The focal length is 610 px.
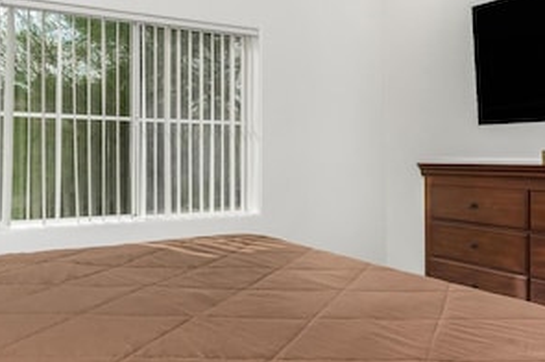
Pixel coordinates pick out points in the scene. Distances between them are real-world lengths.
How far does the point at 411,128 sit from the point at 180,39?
1.66m

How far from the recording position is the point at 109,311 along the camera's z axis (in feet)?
4.24

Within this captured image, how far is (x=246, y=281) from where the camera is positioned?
1584mm

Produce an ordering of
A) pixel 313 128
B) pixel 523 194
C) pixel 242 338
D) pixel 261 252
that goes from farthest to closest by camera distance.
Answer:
pixel 313 128 > pixel 523 194 > pixel 261 252 > pixel 242 338

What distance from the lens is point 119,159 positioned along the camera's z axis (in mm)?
3553

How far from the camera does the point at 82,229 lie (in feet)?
10.9

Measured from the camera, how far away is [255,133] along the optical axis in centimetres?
390

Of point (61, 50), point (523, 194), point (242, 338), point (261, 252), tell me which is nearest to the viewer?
point (242, 338)

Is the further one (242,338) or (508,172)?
(508,172)

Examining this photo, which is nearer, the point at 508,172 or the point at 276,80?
the point at 508,172

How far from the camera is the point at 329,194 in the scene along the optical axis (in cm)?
416

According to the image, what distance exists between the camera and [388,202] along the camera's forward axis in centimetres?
435

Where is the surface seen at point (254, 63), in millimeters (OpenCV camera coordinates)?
(-121, -767, 3912)

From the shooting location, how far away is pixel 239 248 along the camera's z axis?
6.85 feet

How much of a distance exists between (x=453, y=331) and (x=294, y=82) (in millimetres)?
3018

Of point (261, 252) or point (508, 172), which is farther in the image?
point (508, 172)

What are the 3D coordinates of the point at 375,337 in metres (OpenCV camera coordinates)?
(0.19, 0.28, 1.10)

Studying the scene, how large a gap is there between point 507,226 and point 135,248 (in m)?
1.78

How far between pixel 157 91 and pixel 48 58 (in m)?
0.65

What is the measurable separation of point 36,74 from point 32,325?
2.43 m

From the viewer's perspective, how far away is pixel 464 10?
3.72 metres

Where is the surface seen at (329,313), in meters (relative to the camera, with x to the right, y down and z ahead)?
(0.12, 0.27, 1.26)

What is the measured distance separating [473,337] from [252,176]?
2892 mm
